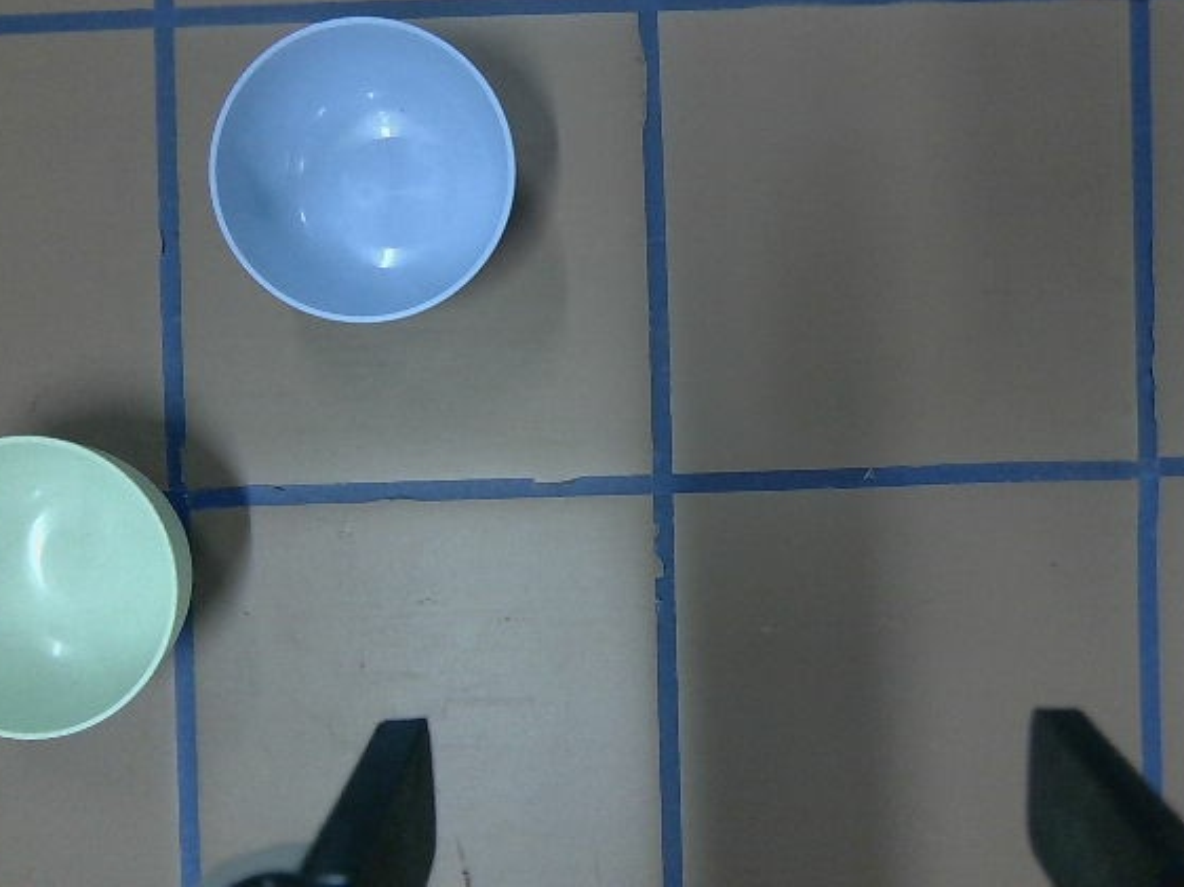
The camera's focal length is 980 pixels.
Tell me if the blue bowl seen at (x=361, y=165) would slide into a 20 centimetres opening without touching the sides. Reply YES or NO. YES
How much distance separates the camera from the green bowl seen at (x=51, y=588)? I'd estimate 48.2 centimetres.
